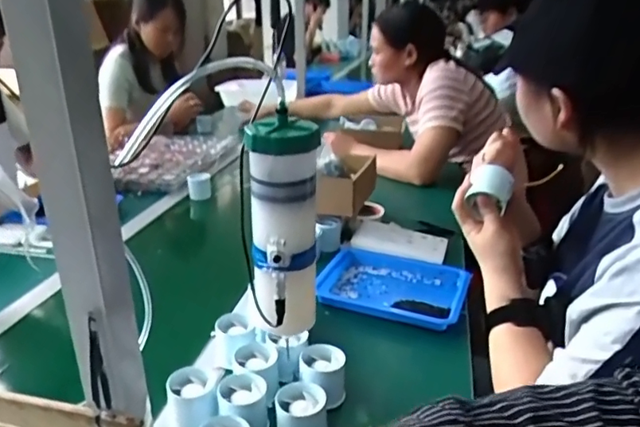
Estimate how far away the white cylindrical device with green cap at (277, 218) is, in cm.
43.5
